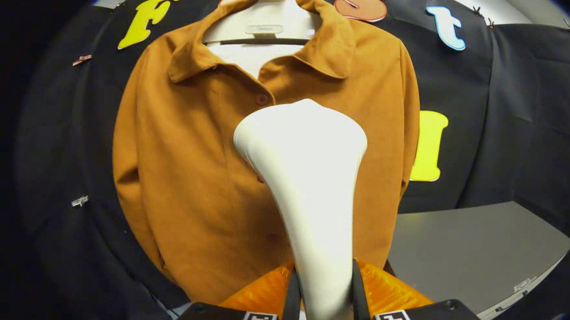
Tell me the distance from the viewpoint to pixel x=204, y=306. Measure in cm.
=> It's 6.7 centimeters away.
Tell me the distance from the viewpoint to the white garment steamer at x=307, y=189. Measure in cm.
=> It's 11.6 centimeters away.
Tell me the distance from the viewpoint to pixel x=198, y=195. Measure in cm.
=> It's 25.4 centimeters away.
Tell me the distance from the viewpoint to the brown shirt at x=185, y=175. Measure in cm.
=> It's 24.8 centimeters away.
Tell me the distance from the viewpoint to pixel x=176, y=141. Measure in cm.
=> It's 23.9 centimeters away.
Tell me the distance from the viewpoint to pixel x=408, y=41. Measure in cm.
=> It's 57.5 centimeters away.
